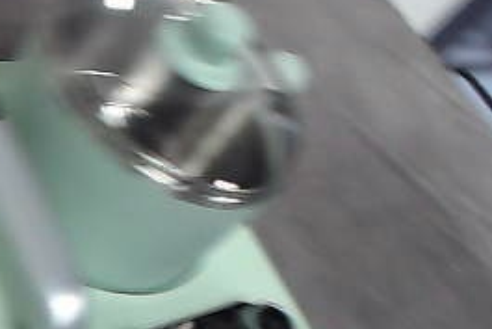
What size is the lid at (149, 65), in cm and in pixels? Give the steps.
Physical span: about 14.7 cm
Opposite edges: (61, 9), (291, 155)
Span in the image = sqrt((291 - 61)^2 + (155 - 9)^2) = 272 px
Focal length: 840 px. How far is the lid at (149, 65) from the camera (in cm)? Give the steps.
Distance from the camera = focal length * physical span / span in the image = 840 * 14.7 / 272 = 45.4 cm
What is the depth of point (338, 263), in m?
0.67
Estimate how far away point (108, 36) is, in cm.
46.0
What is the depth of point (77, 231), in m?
0.42
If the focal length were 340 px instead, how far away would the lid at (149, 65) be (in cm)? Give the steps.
Distance from the camera = focal length * physical span / span in the image = 340 * 14.7 / 272 = 18.4 cm
